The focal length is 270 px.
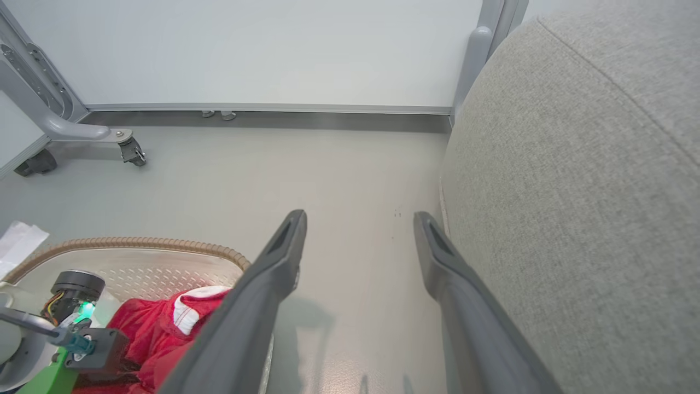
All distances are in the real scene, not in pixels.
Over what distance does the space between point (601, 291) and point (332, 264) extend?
0.357m

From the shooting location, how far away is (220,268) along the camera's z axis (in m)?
0.300

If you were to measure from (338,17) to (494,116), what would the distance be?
39.1 centimetres

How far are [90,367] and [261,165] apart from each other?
1.479 feet

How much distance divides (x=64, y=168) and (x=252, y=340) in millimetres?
901

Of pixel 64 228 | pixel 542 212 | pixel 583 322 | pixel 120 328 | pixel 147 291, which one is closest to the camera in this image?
pixel 583 322

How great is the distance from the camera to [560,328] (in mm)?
125

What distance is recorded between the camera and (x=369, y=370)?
336mm

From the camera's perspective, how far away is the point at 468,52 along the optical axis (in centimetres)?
49.7

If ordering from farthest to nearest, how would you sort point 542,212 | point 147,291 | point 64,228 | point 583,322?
point 64,228 > point 147,291 > point 542,212 > point 583,322

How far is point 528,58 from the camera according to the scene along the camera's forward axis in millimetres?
211

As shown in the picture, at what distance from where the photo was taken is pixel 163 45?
54.6cm

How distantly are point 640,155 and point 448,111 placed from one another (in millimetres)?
518

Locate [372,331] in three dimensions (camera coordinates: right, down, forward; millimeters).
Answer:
(32, 185, 365)

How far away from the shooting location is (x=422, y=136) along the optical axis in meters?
0.640

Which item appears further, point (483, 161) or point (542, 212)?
point (483, 161)

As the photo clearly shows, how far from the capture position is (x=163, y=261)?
1.016ft

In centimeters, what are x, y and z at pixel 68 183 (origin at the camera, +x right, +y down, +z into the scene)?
(-65.9, -3.3, 59.8)

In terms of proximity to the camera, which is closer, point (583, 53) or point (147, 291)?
point (583, 53)

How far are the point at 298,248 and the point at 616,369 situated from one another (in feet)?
0.431

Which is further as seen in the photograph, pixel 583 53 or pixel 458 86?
pixel 458 86

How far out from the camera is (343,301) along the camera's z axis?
393mm

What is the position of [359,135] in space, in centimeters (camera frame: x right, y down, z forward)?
(2.4, -15.0, 65.6)
